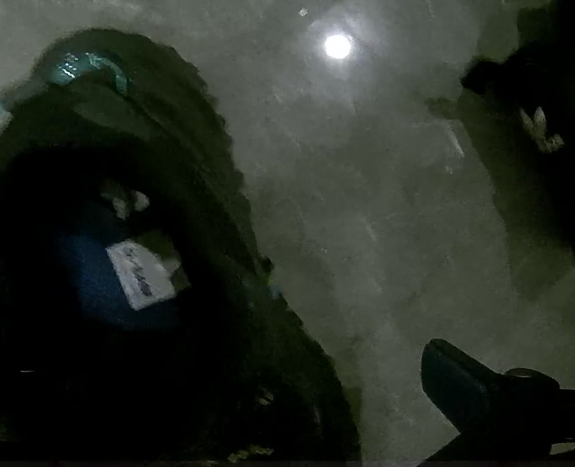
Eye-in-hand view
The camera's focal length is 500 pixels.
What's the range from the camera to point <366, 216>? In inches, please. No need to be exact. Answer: 8 in
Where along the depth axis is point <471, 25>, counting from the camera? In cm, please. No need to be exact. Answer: 20 cm
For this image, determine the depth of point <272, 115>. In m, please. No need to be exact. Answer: 0.20 m
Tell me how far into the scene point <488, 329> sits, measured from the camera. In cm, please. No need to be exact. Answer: 21 cm
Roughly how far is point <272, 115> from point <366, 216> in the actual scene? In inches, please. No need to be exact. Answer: 2 in
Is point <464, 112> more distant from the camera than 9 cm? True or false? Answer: true
